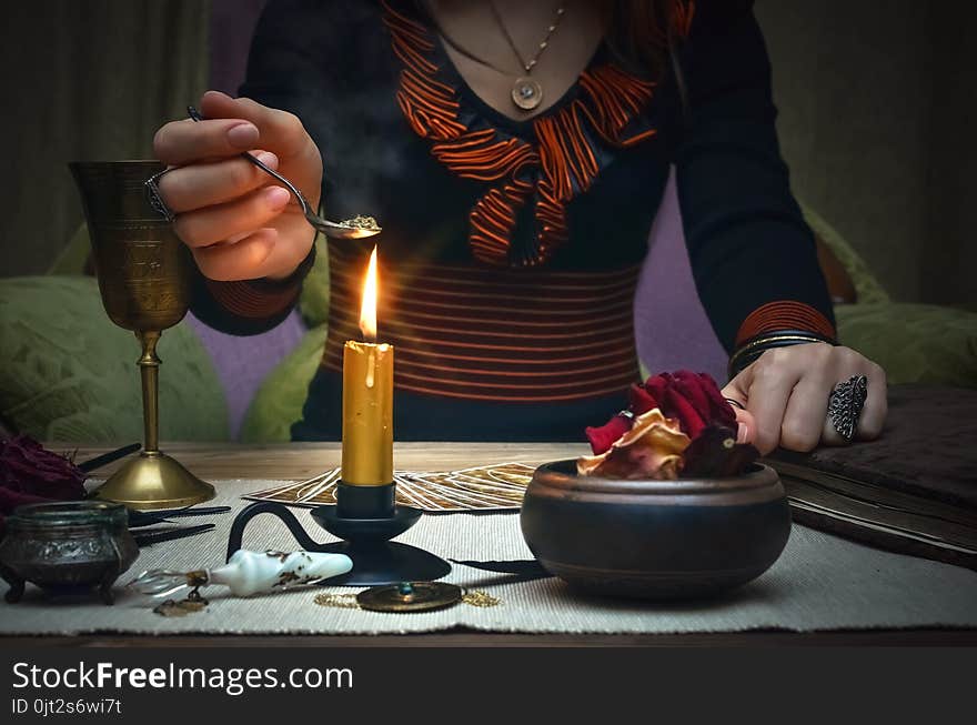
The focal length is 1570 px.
The silver spoon near (304, 203) lies at roughly 86 cm from the camera.
The black candle holder near (356, 535) lies at roughly 74 cm from the camera.
The lit candle near (369, 398) lies at roughly 73 cm from the camera.
The brass goblet near (142, 311) lies at roughly 96 cm from the camera.
The spot at pixel (209, 594) lies at roughly 75 cm from the camera.
